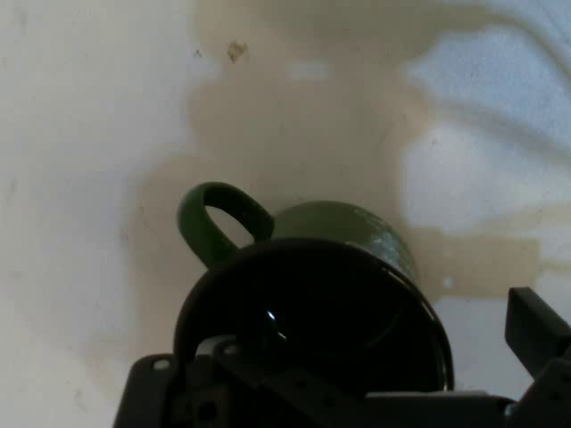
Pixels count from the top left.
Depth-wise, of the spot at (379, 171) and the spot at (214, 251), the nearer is the spot at (214, 251).
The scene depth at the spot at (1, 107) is 25.3 cm.
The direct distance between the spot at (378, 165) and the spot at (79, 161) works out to 13.8 cm.
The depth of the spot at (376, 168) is 23.0 cm.
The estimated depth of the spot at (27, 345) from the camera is 28.7 cm.
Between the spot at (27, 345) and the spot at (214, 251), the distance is 16.5 cm.
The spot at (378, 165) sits 23.0 cm from the camera.
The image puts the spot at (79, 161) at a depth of 25.4 cm.
